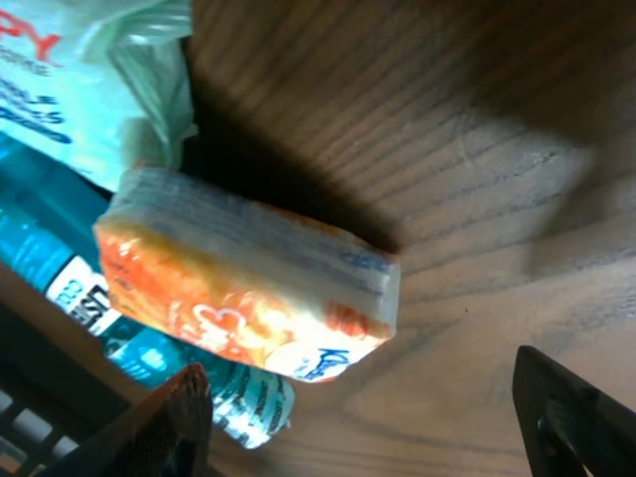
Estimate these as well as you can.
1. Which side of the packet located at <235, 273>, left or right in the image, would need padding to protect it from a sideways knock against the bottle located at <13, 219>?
left
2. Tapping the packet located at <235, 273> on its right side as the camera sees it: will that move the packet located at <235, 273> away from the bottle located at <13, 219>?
no
